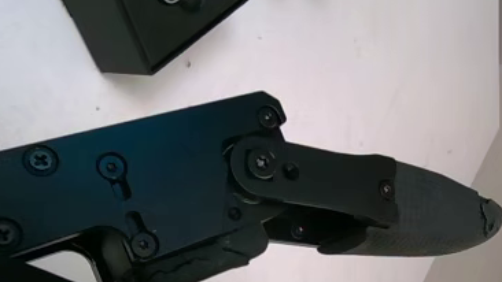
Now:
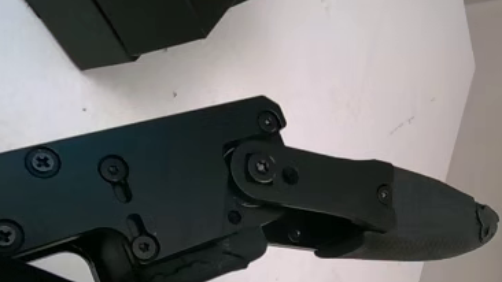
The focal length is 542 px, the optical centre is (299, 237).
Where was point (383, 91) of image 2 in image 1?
[400, 136]
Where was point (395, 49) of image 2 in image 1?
[420, 98]
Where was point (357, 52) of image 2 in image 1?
[380, 95]
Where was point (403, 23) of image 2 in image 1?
[433, 75]
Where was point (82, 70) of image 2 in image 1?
[103, 72]
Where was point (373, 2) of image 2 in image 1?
[406, 50]
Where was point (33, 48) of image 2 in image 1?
[60, 44]
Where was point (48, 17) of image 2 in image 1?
[80, 18]
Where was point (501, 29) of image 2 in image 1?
out of view
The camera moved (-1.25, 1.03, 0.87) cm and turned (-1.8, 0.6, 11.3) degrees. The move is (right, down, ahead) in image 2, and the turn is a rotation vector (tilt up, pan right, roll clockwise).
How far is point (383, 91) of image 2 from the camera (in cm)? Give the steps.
Match in image 1: (400, 136)
Lens distortion: small
Without the rotation = (400, 136) rotated by (1.8, -0.6, -11.3) degrees = (371, 101)
Parallax in x = 371 - 383 = -12 px
Pixels from centre = 371 - 299 = 72 px
Depth = (focal length * move right - pixels from centre * move ahead) / parallax = (542 * (-1.25) - 72 * 0.87) / (-12) = (-677.5 - 62.64) / (-12) = -740.14 / (-12) = 61.7 cm
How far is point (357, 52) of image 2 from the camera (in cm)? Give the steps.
Match in image 1: (380, 95)
Lens distortion: small
Without the rotation = (380, 95) rotated by (1.8, -0.6, -11.3) degrees = (344, 64)
Parallax in x = 344 - 357 = -13 px
Pixels from centre = 344 - 299 = 45 px
Depth = (focal length * move right - pixels from centre * move ahead) / parallax = (542 * (-1.25) - 45 * 0.87) / (-13) = (-677.5 - 39.15) / (-13) = -716.65 / (-13) = 55.1 cm
